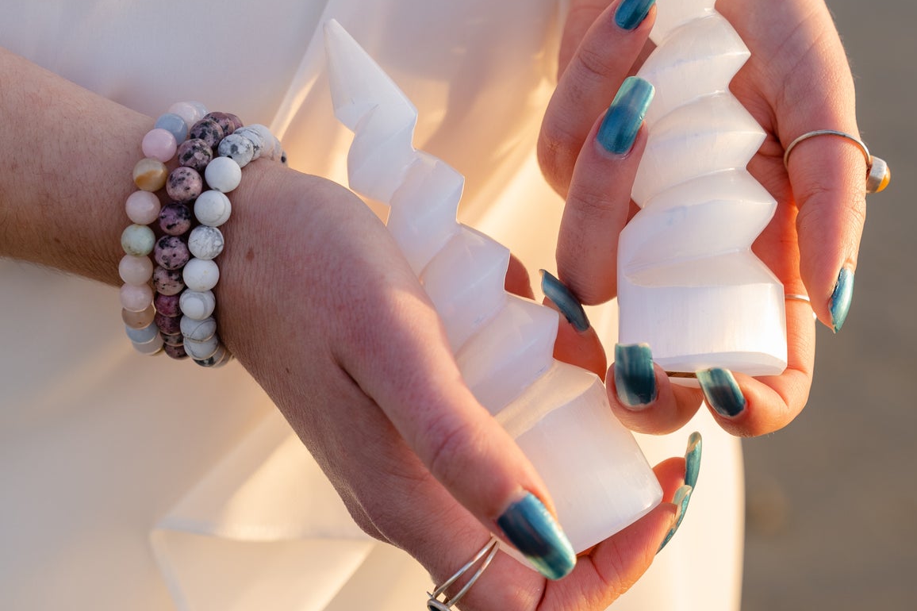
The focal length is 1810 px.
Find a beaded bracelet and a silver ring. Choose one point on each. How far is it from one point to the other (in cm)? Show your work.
Beaded bracelet: at (168, 256), depth ≈ 43.1 cm
Silver ring: at (872, 160), depth ≈ 47.9 cm
Gap in the image plane ≈ 17.7 cm
Depth gap = 47.9 - 43.1 = 4.8 cm
Distance = sqrt(gap in the image plane^2 + depth gap^2) = sqrt(17.7^2 + 4.8^2) = 18.3 cm
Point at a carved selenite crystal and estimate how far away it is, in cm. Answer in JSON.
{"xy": [700, 166], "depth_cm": 44.4}
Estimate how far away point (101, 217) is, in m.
0.444
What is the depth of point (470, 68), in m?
0.532
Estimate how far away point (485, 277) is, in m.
0.430
